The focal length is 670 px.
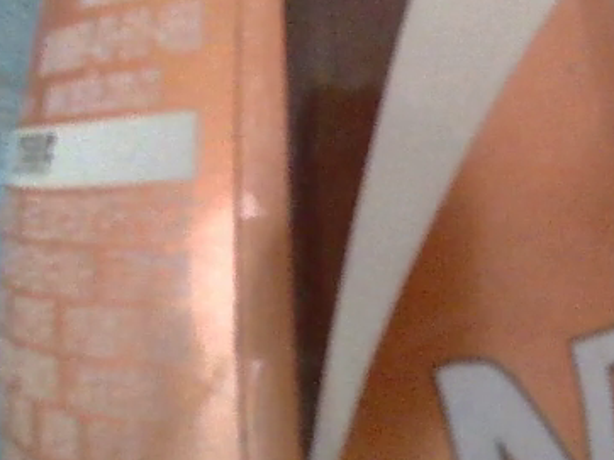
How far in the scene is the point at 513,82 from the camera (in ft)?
0.166

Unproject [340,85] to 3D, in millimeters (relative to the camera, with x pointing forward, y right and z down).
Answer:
(47, 2, -10)

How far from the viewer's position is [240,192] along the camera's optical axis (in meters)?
0.047

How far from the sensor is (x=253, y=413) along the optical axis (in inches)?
1.86

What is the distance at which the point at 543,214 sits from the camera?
50 millimetres

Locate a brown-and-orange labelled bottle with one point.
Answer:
(363,226)

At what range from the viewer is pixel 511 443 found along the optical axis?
0.159ft

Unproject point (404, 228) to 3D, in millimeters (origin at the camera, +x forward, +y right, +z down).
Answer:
(48, 7, 0)

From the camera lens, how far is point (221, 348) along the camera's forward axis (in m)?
0.048

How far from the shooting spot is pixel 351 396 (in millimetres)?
47

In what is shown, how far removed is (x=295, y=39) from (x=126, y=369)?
1.06 inches

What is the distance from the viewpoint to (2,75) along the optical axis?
7.62 inches
